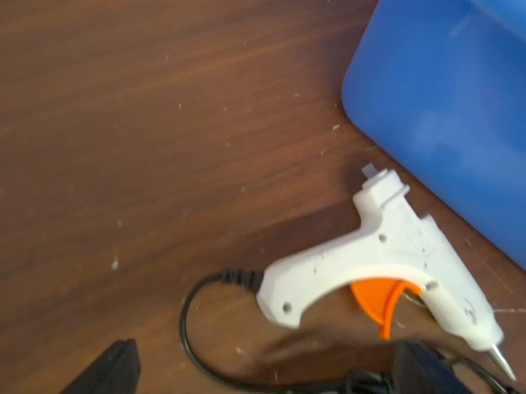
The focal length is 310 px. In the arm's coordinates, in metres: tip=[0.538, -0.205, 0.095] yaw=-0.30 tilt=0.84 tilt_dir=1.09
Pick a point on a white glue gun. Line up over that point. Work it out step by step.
White glue gun: at (400, 247)
Where the gripper would land: (233, 325)
Gap right in the image: about 0.086 m
Gap up in the image: about 0.036 m
Image right, in the arm's axes = (cos(yaw), sin(yaw)) = (cos(-0.30), sin(-0.30)) = (0.955, -0.296)
Image up, in the arm's axes = (-sin(yaw), cos(yaw)) = (0.296, 0.955)
Move = gap right * image right + gap up * image up = 0.086 * (0.955, -0.296) + 0.036 * (0.296, 0.955) = (0.093, 0.009) m
Target = tip + move = (0.538, -0.205) + (0.093, 0.009) = (0.631, -0.196) m
Distance to move = sqrt(0.093^2 + 0.009^2) = 0.093 m
Lined up before the move (within 0.02 m)? 0.093 >= 0.02, so no
